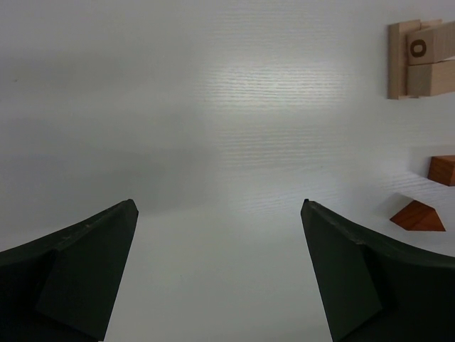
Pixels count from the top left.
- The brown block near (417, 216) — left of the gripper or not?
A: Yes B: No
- B
